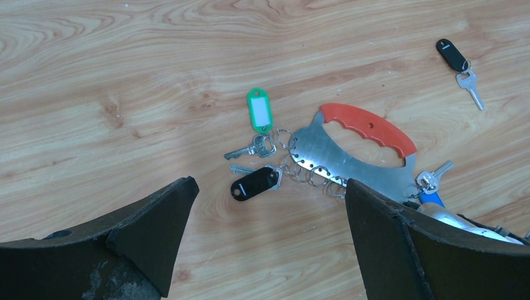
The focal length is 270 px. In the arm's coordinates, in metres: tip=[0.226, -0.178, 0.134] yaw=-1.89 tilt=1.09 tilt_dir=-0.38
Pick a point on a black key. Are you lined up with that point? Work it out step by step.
Black key: at (260, 180)
Where the gripper would land if lowered vertically: (251, 193)
Error right in the picture ≈ 0.007 m
Error up in the picture ≈ 0.013 m
Picture right, in the arm's axes = (cos(yaw), sin(yaw)) = (cos(-1.89), sin(-1.89)) = (-0.314, -0.949)
Picture up, in the arm's axes = (-sin(yaw), cos(yaw)) = (0.949, -0.314)
Move = error right × picture right + error up × picture up = 0.007 × (-0.314, -0.949) + 0.013 × (0.949, -0.314) = (0.010, -0.011) m
Target = tip + move = (0.226, -0.178) + (0.010, -0.011) = (0.236, -0.189) m
Distance to move = √(0.010² + (-0.011)²) = 0.015 m
Lined up (within 0.02 m)? 0.015 < 0.02, so yes
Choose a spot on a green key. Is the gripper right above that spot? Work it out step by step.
Green key: at (256, 97)
Where the gripper would land if lowered vertically: (251, 193)
Error right in the picture ≈ 0.002 m
Error up in the picture ≈ 0.100 m
Picture right, in the arm's axes = (cos(yaw), sin(yaw)) = (cos(-1.89), sin(-1.89)) = (-0.314, -0.949)
Picture up, in the arm's axes = (-sin(yaw), cos(yaw)) = (0.949, -0.314)
Move = error right × picture right + error up × picture up = 0.002 × (-0.314, -0.949) + 0.100 × (0.949, -0.314) = (0.094, -0.033) m
Target = tip + move = (0.226, -0.178) + (0.094, -0.033) = (0.320, -0.211) m
Distance to move = √(0.094² + (-0.033)²) = 0.100 m
Lined up (within 0.02 m)? 0.100 ≥ 0.02, so no
